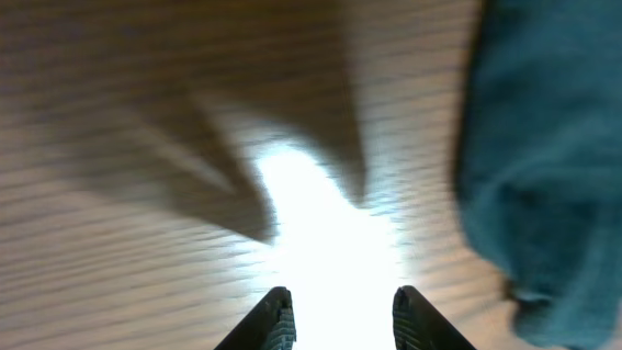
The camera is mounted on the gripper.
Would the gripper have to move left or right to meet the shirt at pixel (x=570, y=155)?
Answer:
For the shirt at pixel (x=570, y=155), it's right.
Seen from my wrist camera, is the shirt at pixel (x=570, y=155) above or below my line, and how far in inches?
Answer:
Around 1.2 inches up, I think.
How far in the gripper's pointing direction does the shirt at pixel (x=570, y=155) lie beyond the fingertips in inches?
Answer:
About 1.1 inches along the axis.
